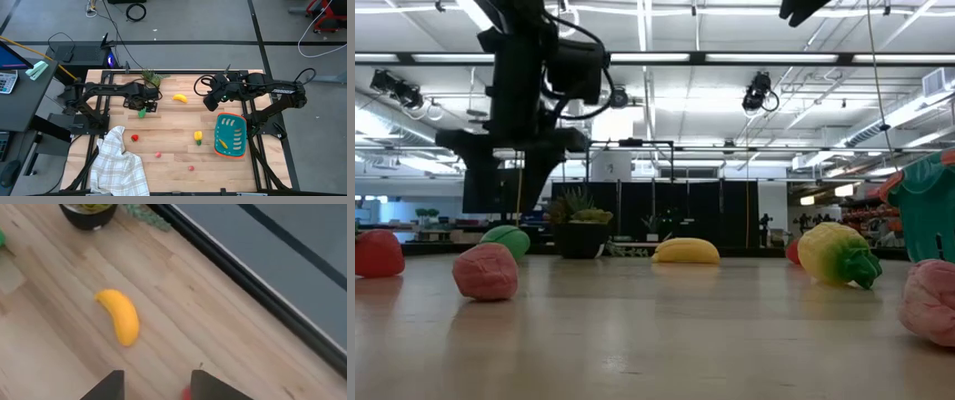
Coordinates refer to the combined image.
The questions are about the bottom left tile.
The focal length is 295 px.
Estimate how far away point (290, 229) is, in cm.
163.5
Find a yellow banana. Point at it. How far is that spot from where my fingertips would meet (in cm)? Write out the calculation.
Where the fingertips would meet: at (162, 379), depth ≈ 10.9 cm
Yellow banana: at (121, 315), depth ≈ 42.6 cm
Forward = object depth - fingertip depth = 42.6 - 10.9 = 31.7 cm
Right of the fingertips ≈ -2.8 cm
Down from the fingertips ≈ -3.7 cm
Straight-line distance = sqrt(forward^2 + right^2 + down^2) = sqrt(31.7^2 + (-2.8)^2 + (-3.7)^2) = 32.0 cm
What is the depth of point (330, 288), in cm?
151.8
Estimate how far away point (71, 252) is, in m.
0.493
